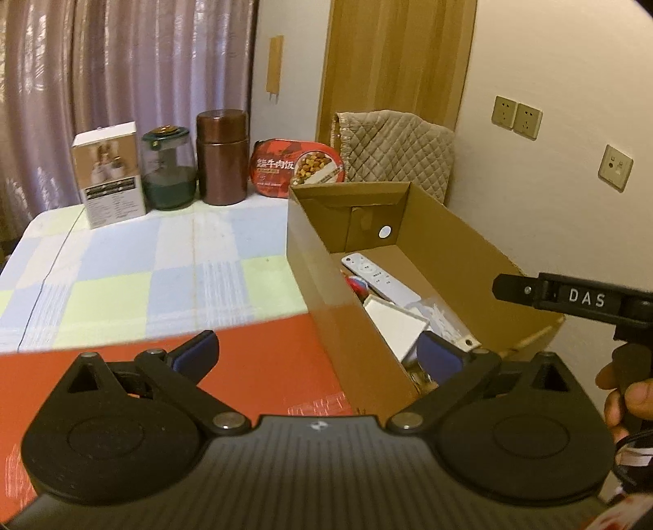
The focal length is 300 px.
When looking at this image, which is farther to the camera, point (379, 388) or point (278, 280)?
point (278, 280)

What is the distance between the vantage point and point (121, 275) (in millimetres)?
412

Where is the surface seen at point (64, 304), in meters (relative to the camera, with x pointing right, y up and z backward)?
(-0.390, -0.067, -0.341)

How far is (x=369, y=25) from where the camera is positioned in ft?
1.940

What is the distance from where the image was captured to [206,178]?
0.592m

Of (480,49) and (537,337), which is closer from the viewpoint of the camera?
(537,337)

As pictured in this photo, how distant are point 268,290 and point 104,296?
25.7cm

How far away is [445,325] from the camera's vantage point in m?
0.379

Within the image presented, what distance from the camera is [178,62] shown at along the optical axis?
1.054 m

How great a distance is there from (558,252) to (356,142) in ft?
2.056

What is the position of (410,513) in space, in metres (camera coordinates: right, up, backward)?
(0.015, -0.041, -0.035)

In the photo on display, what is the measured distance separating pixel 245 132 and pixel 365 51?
37.8 centimetres

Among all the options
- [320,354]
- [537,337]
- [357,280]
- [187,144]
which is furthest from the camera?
[187,144]

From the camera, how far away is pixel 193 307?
0.388m

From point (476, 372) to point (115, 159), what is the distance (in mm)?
618

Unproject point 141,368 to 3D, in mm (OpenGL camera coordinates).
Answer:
(-54, -33, -77)

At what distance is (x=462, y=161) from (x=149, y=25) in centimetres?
142.3

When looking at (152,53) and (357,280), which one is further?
(152,53)

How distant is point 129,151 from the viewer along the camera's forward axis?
46.8cm

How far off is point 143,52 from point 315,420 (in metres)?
1.540

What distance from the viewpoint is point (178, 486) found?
0.038 m

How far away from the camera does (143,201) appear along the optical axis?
0.543 meters

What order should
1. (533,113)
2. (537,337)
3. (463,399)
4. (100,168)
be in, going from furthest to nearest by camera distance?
(533,113), (100,168), (537,337), (463,399)
